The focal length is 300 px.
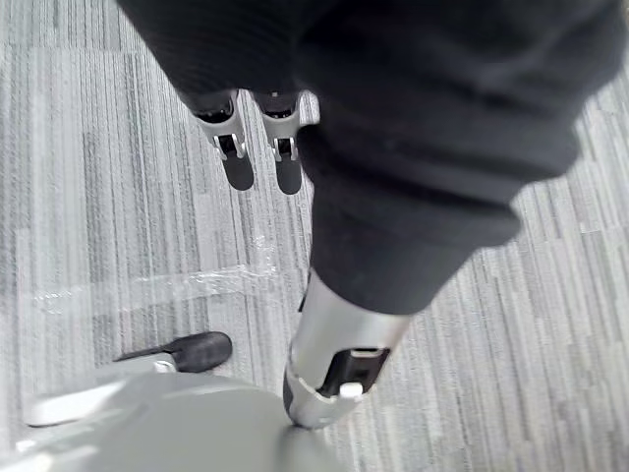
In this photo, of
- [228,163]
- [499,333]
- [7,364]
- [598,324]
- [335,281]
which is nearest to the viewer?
[335,281]

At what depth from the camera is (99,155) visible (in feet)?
1.788

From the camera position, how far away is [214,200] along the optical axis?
606 millimetres

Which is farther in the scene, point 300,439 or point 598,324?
point 598,324

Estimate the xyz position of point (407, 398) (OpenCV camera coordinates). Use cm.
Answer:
(19.7, 36.0, 70.2)

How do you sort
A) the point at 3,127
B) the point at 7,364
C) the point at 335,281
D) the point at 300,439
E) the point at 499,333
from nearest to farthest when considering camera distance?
the point at 335,281 < the point at 300,439 < the point at 7,364 < the point at 3,127 < the point at 499,333

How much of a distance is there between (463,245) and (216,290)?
1.914 feet

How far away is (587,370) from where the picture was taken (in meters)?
1.004

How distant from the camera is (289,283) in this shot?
2.086 feet

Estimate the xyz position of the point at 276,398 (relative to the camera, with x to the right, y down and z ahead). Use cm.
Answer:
(-3.0, 9.7, 18.9)

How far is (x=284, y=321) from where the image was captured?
620 millimetres

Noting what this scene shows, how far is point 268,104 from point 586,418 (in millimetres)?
1361

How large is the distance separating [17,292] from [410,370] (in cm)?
77.4

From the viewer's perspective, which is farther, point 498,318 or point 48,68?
point 498,318

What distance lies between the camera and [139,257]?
1.778 ft

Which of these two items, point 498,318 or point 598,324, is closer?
point 498,318

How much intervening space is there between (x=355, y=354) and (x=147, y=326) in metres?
0.573

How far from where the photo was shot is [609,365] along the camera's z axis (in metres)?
1.066

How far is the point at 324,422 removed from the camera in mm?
100

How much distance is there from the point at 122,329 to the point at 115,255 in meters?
0.131

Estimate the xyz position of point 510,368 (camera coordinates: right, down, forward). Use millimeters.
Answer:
(534, 351, 854)

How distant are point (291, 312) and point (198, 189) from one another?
1.032 feet

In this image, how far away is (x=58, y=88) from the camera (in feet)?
1.762
